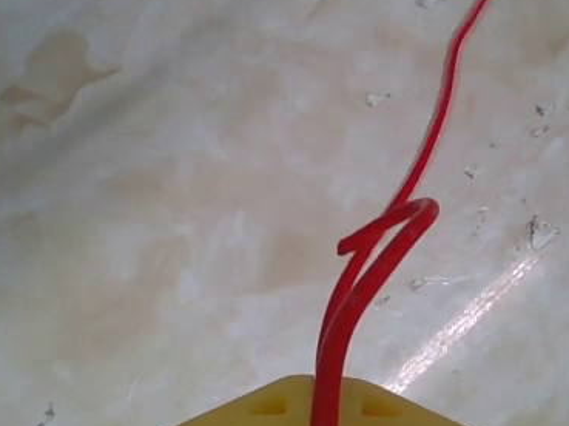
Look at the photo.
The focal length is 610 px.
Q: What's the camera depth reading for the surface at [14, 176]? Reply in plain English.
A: The surface at [14, 176] is at a depth of 233 millimetres.
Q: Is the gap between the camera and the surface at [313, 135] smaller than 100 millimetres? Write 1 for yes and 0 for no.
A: 0
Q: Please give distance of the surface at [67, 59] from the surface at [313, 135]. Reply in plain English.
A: The surface at [67, 59] and the surface at [313, 135] sit about 101 millimetres from each other.
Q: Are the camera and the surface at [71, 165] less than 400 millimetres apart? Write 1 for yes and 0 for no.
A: 1
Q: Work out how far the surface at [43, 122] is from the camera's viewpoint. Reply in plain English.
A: The distance from the camera to the surface at [43, 122] comes out to 235 millimetres.
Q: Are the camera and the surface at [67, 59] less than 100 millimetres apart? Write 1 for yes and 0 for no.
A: 0
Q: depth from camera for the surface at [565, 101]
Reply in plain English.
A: In camera coordinates, the surface at [565, 101] has a depth of 273 millimetres.
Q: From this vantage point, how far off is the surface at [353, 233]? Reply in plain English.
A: The depth of the surface at [353, 233] is 252 millimetres.
